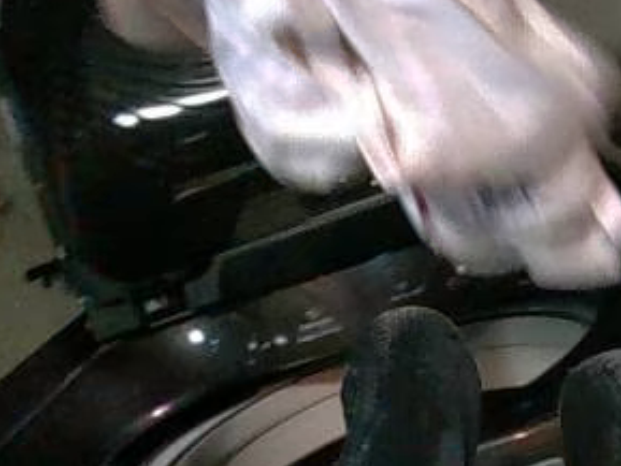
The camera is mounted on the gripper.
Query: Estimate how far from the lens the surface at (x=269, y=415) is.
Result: It's 794 mm away.
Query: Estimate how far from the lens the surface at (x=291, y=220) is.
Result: It's 787 mm away.
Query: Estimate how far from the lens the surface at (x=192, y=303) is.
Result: It's 822 mm away.
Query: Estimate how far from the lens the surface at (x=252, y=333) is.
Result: It's 809 mm away.
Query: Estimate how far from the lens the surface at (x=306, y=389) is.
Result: It's 786 mm away.
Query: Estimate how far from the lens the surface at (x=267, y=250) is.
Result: It's 798 mm away.
